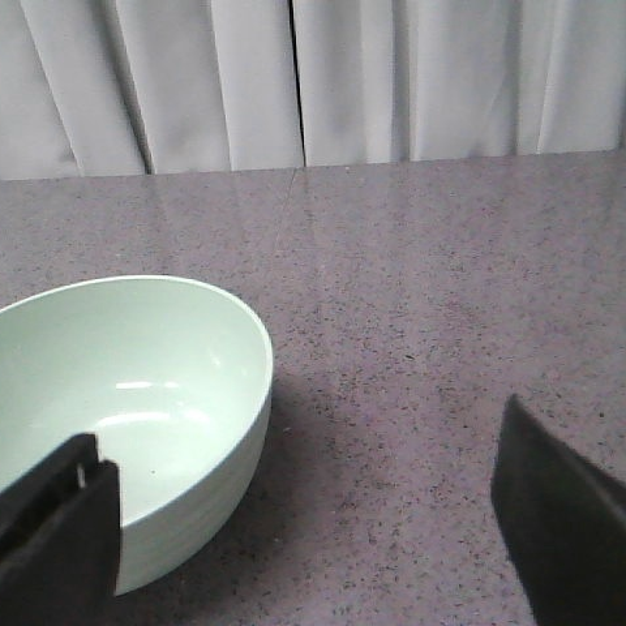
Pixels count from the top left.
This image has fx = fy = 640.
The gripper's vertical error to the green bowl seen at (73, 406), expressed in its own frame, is 14 centimetres down.
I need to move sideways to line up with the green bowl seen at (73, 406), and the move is 14 centimetres left.
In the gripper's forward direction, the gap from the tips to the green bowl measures 26 centimetres.
